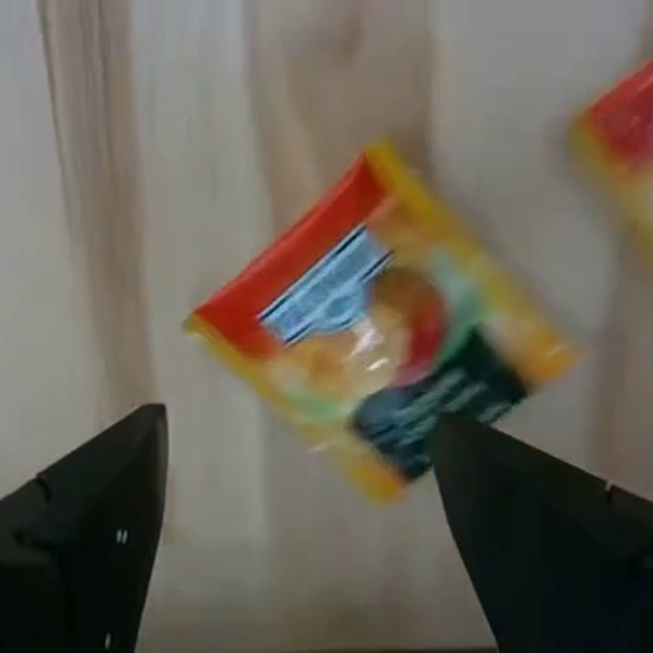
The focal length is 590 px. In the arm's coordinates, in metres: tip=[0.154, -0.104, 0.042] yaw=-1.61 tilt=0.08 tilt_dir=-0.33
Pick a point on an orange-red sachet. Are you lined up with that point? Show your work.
Orange-red sachet: pixel (381, 316)
Spot straight below the gripper: (291, 363)
Error right in the image ≈ 0.022 m
Error up in the image ≈ 0.013 m
Image right, in the arm's axes = (cos(yaw), sin(yaw)) = (cos(-1.61), sin(-1.61)) = (-0.039, -0.999)
Image up, in the arm's axes = (-sin(yaw), cos(yaw)) = (0.999, -0.039)
Move = error right × image right + error up × image up = 0.022 × (-0.039, -0.999) + 0.013 × (0.999, -0.039) = (0.012, -0.022) m
Goal = tip + move = (0.154, -0.104) + (0.012, -0.022) = (0.166, -0.126) m
Length of the move = √(0.012² + (-0.022)²) = 0.025 m
Lined up (within 0.02 m)? 0.025 ≥ 0.02, so no
